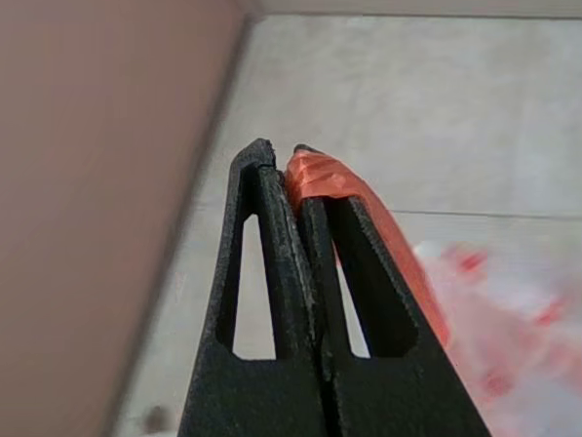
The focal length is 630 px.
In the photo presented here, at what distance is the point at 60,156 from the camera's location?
1.012 metres

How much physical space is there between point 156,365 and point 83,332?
148mm

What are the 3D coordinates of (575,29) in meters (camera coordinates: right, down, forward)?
(0.490, -0.327, 1.101)

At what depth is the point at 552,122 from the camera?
1.035 m

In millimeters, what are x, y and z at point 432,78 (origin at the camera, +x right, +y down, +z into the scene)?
(262, -263, 1182)

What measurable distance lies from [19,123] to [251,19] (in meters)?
0.704

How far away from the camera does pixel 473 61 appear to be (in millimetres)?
1160

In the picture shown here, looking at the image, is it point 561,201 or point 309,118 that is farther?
point 309,118

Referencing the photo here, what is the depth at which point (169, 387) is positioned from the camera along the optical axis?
1096 millimetres

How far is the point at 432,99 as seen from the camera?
1.157 meters

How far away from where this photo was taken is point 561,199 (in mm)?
968

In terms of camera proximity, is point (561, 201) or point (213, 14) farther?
point (213, 14)

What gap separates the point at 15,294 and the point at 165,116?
1.530ft

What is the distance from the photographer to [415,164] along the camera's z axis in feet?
3.630

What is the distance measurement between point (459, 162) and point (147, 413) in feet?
2.254

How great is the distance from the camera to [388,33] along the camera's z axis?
128.2 cm

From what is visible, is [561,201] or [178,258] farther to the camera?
[178,258]

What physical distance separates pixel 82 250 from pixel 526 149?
758 mm

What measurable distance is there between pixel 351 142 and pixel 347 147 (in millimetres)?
15

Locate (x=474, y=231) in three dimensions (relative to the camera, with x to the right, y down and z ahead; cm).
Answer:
(28.3, 1.9, 100.1)

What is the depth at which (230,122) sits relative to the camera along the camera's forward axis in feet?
4.456
